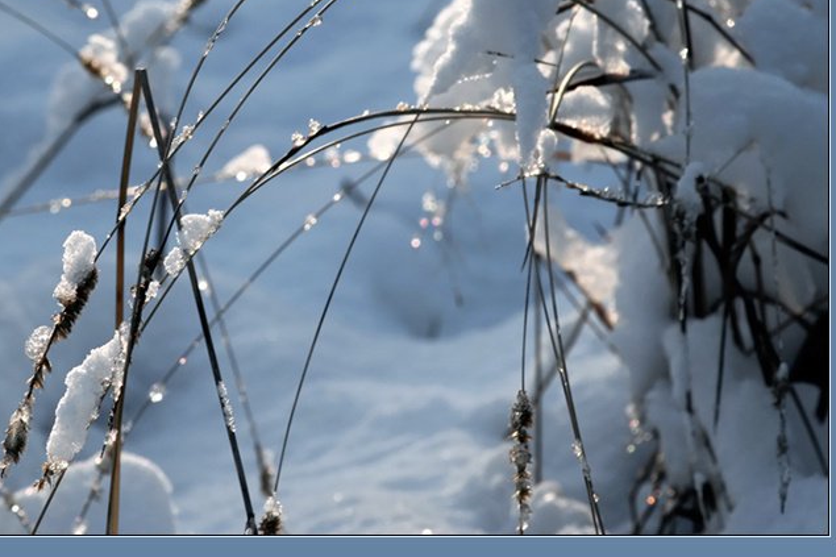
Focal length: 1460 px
Sanity check: how long is the white snow clump near [86, 399] really (metres)? about 0.041 m
will need to grip the white snow clump near [86, 399], how wide is it
Answer in metres. about 0.012 m
What's the depth of the white snow clump near [86, 399] in this frame (metres)? about 0.369 m
